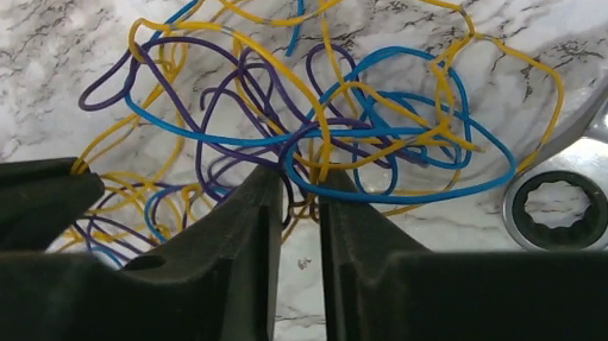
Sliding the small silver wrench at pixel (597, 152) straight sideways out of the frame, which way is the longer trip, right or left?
left
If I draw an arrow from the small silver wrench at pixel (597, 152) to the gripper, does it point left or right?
left
